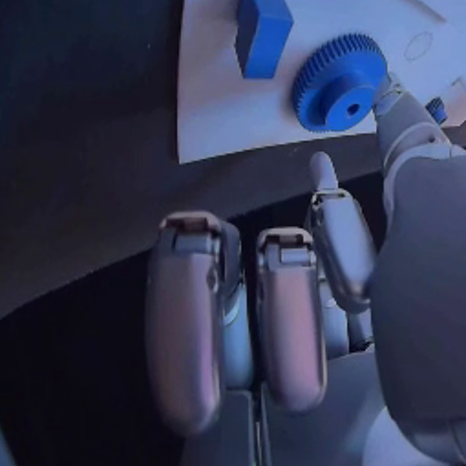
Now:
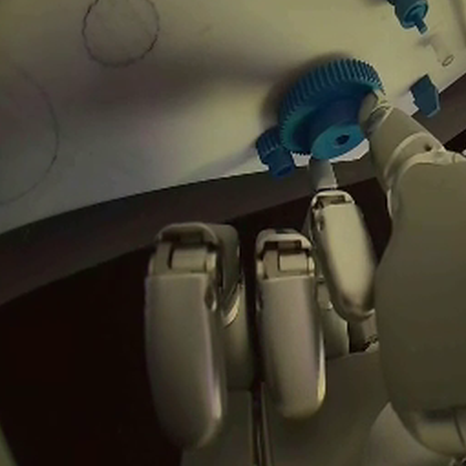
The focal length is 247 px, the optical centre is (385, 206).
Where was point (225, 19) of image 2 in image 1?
[444, 44]
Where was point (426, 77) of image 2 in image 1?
out of view
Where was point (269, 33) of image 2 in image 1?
[454, 49]
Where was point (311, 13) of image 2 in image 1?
out of view
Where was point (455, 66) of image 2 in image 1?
out of view
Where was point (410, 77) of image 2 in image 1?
out of view
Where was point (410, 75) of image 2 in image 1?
out of view
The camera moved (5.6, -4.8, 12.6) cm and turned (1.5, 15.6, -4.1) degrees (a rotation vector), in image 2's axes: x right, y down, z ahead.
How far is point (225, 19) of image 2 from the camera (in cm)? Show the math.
In image 1: (444, 44)
Lens distortion: too large to triangulate
Depth by eye ≈ 6.1 cm
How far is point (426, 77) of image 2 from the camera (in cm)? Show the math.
In image 1: out of view, so can't triangulate
Depth by eye ≈ 18.7 cm
